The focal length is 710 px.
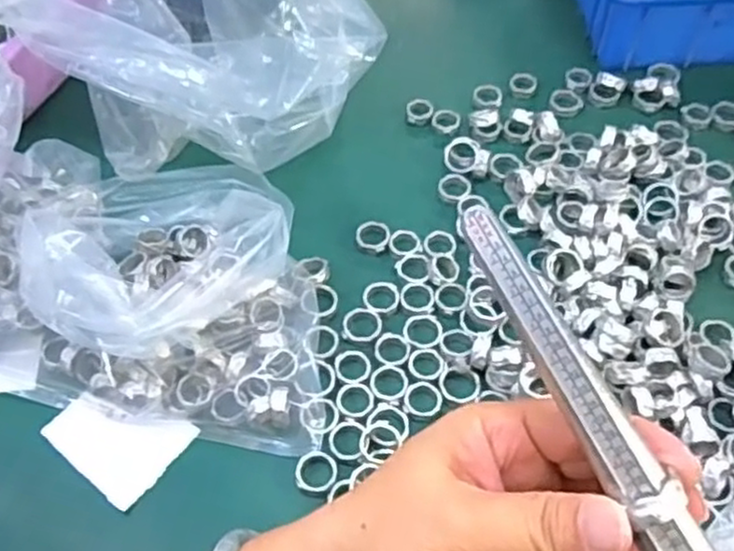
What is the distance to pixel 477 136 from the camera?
0.521 m

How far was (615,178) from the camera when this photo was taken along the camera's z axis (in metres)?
0.482

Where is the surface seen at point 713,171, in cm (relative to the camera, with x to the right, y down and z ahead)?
(23.7, -7.2, 49.7)

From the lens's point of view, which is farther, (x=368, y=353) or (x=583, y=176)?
(x=583, y=176)

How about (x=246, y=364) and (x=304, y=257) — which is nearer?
(x=246, y=364)

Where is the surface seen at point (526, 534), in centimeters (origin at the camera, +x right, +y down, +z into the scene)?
(4.8, 7.9, 22.3)

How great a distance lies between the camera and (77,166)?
1.664 feet

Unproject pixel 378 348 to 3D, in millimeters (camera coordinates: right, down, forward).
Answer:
(6, 42, 419)

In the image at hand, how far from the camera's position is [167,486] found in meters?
0.381

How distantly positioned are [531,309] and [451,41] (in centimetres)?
43.3

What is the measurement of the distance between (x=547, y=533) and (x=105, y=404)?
0.900 ft

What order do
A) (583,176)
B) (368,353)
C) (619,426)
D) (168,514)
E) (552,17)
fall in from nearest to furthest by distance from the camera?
(619,426), (168,514), (368,353), (583,176), (552,17)

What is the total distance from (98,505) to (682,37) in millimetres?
509

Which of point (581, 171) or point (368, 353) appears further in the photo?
point (581, 171)

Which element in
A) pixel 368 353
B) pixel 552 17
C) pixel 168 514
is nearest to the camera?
pixel 168 514

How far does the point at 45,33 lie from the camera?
461mm

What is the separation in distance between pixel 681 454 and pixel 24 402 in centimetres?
34.5

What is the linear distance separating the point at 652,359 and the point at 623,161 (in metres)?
0.154

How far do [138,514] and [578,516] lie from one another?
243mm

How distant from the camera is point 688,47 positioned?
0.548m

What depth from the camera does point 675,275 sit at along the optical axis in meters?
0.431

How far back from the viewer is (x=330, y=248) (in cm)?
46.1

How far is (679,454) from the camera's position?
227 mm
